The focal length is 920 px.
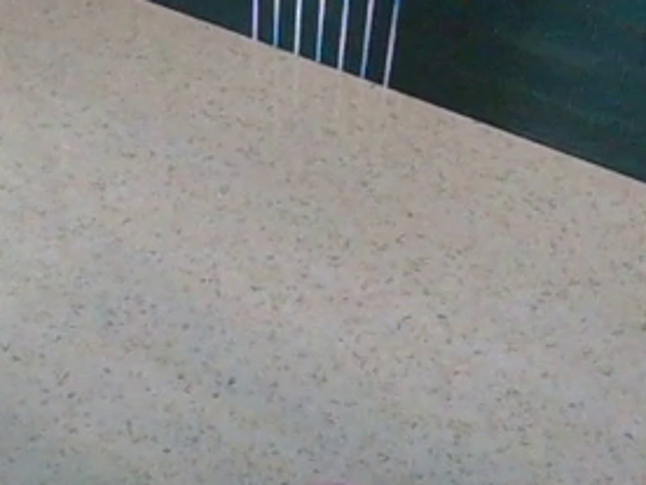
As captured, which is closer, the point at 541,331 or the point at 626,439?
the point at 626,439

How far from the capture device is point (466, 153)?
0.611m

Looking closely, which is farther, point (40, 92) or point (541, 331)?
point (40, 92)

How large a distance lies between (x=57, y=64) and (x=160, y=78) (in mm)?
80

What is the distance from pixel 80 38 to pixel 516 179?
339 mm

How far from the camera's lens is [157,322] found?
49.6 cm

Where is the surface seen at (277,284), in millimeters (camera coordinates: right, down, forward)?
(-27, 24, 520)

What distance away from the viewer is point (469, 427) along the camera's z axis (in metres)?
0.459

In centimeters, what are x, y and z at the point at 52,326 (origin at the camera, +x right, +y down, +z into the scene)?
(-14.9, 4.6, 48.9)

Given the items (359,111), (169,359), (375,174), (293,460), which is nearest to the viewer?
(293,460)

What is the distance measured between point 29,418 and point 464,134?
1.108ft

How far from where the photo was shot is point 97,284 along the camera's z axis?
513mm

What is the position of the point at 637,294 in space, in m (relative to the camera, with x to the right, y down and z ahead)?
(0.170, 0.029, 0.529)

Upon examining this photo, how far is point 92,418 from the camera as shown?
0.448m

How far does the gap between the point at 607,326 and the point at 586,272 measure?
0.130ft

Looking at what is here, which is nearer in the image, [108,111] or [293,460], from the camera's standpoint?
[293,460]

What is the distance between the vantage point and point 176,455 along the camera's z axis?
43.5cm

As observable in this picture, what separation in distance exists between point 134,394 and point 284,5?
32.8 cm

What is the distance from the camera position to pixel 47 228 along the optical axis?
544 mm

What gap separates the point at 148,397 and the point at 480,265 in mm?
204

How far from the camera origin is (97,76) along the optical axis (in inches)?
25.90

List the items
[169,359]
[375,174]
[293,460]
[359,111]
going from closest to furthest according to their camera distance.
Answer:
1. [293,460]
2. [169,359]
3. [375,174]
4. [359,111]

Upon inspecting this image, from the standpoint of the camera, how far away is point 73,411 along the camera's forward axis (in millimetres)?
450
